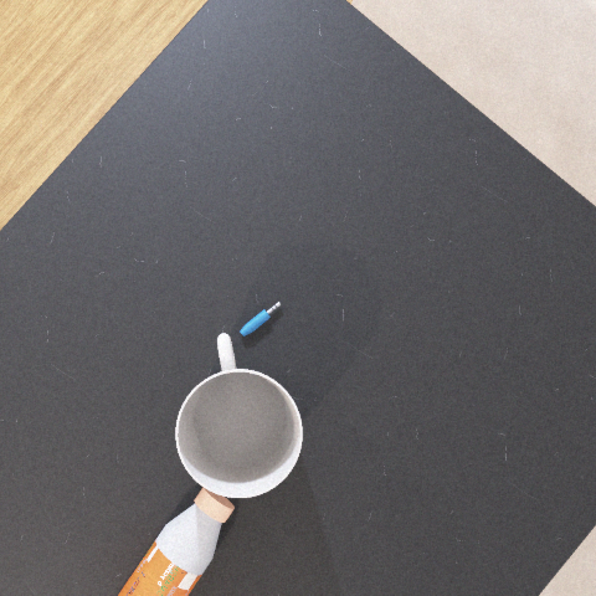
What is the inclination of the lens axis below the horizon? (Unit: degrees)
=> 84°
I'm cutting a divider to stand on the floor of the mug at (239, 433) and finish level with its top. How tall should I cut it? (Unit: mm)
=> 88 millimeters
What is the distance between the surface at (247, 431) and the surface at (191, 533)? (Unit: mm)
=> 93 millimeters
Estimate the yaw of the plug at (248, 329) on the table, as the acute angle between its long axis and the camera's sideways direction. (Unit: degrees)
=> 39°
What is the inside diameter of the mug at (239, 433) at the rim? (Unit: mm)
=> 87 millimeters
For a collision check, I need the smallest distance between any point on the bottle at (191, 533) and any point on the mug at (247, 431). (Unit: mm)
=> 16 millimeters
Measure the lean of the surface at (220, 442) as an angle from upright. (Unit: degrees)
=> 90°
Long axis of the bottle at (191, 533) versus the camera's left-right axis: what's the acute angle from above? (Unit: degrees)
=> 56°
